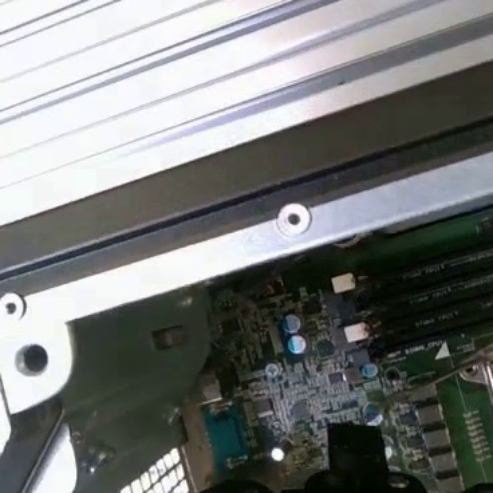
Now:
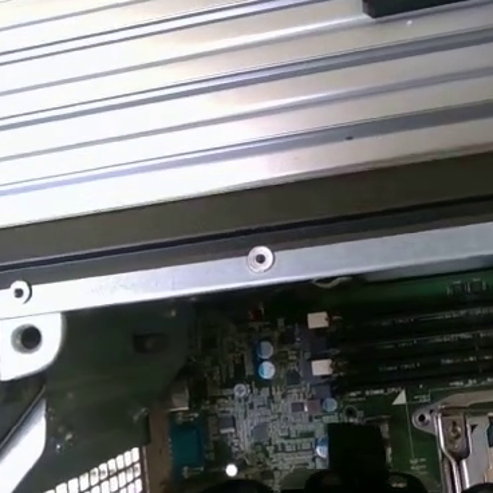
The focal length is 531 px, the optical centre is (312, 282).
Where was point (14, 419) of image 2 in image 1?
[36, 452]
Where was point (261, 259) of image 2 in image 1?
[295, 219]
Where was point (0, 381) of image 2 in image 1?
[11, 414]
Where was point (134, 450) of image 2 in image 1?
[173, 452]
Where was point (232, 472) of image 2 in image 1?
[278, 455]
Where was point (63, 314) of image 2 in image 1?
[69, 324]
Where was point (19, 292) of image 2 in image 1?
[11, 307]
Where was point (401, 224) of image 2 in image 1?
[460, 148]
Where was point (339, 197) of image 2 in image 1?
[379, 127]
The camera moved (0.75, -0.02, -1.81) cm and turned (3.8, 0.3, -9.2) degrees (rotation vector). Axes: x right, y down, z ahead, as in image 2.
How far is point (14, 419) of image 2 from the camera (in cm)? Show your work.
Match in image 1: (36, 452)
Lens distortion: small
Corrected for the turn = (36, 452) rotated by (-3.8, -0.3, 9.2) degrees = (0, 444)
Parallax in y = 444 - 419 = 25 px
Pixels from centre = 444 - 282 = 162 px
Depth = (focal length * move down - pixels from centre * move ahead) / parallax = (531 * (-0.02) - 162 * (-1.81)) / 25 = (-10.62 - (-293.22)) / 25 = 282.6 / 25 = 11.3 cm
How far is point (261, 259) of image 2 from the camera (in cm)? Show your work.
Match in image 1: (295, 219)
Lens distortion: small
Corrected for the turn = (295, 219) rotated by (-3.8, -0.3, 9.2) degrees = (300, 252)
Parallax in x = 300 - 261 = 39 px
Pixels from centre = 300 - 312 = -12 px
Depth = (focal length * move right - pixels from centre * move ahead) / parallax = (531 * 0.75 - (-12) * (-1.81)) / 39 = (398.25 - 21.72) / 39 = 376.53 / 39 = 9.7 cm
